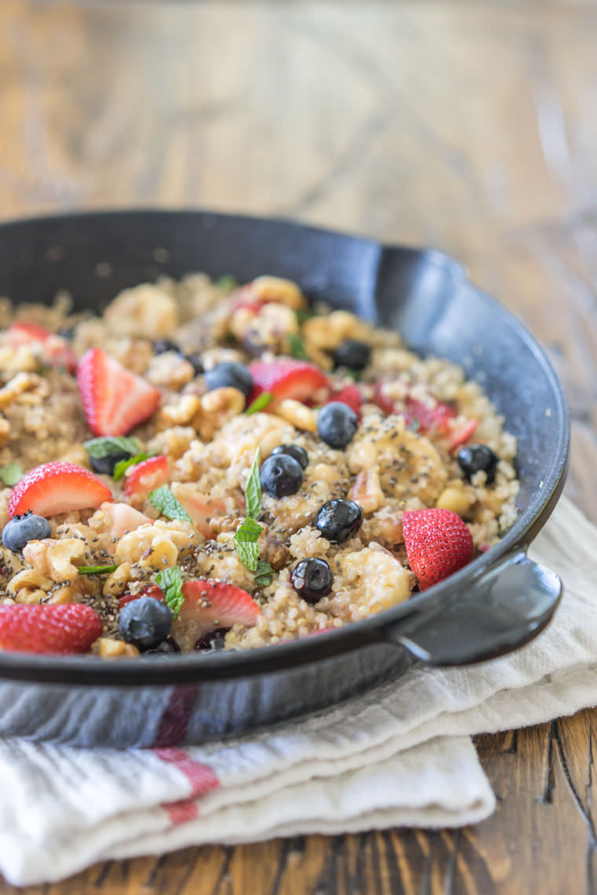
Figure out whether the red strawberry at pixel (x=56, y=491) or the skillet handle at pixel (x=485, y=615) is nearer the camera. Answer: The skillet handle
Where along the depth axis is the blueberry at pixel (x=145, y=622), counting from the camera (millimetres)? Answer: 357 mm
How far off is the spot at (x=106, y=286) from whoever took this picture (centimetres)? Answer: 53.6 cm
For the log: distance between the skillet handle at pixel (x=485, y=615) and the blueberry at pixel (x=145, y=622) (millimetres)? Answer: 94 mm
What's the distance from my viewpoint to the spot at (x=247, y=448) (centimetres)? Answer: 42.1 cm
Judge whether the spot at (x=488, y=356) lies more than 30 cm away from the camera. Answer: Yes
